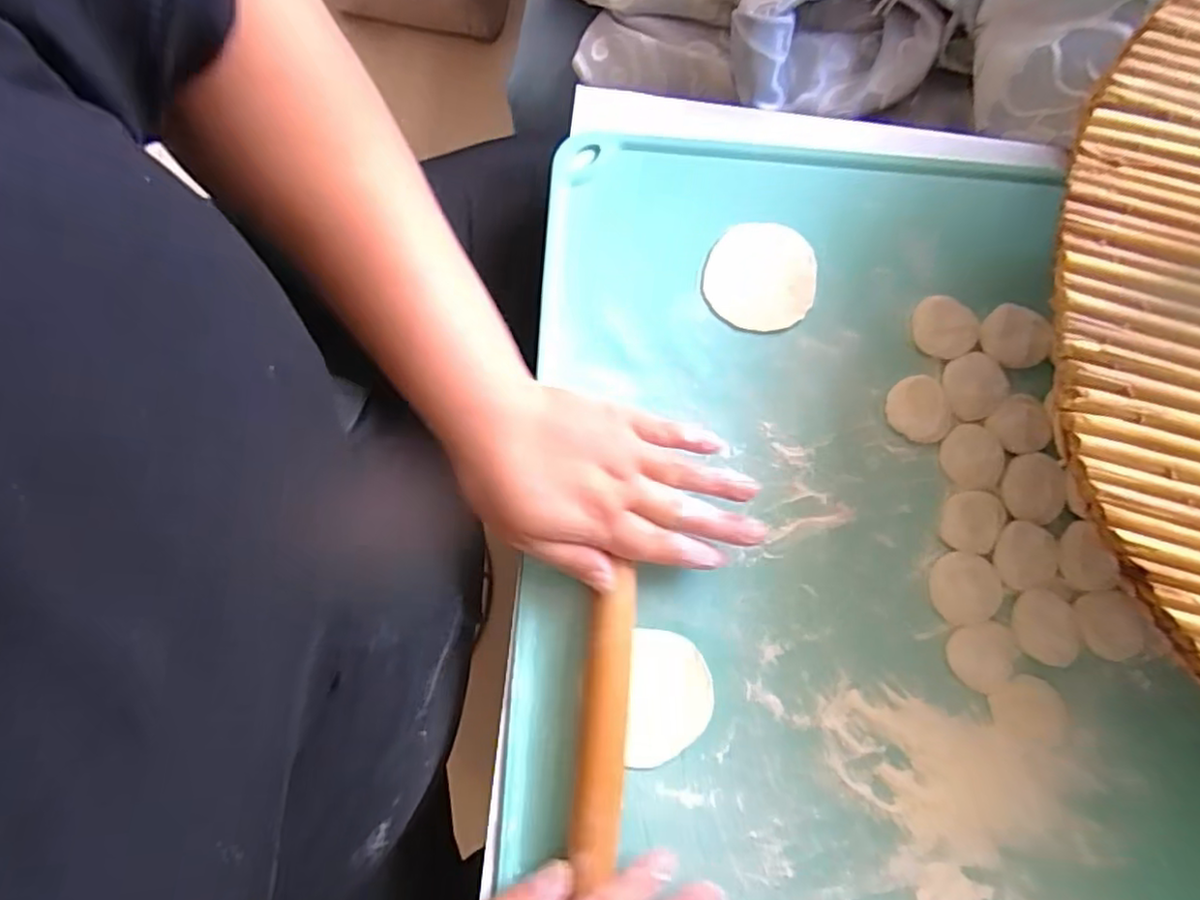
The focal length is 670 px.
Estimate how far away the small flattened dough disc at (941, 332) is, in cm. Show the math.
Edges: (910, 327), (980, 327)
True span ≈ 4.2 cm
Span in the image = 980 - 910 = 70 px
Depth = focal length × true span / span in the image = 670 × 4.2 / 70 = 40.2 cm
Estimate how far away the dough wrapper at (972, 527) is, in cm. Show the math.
Edges: (939, 521), (1006, 521)
True span ≈ 3.8 cm
Span in the image = 1006 - 939 = 67 px
Depth = focal length × true span / span in the image = 670 × 3.8 / 67 = 38.0 cm
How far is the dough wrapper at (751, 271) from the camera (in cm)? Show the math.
Edges: (700, 278), (817, 278)
True span ≈ 7.0 cm
Span in the image = 817 - 700 = 117 px
Depth = focal length × true span / span in the image = 670 × 7.0 / 117 = 40.1 cm
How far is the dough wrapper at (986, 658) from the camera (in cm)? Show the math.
Edges: (986, 621), (986, 695)
True span ≈ 4.0 cm
Span in the image = 695 - 621 = 74 px
Depth = focal length × true span / span in the image = 670 × 4.0 / 74 = 36.2 cm
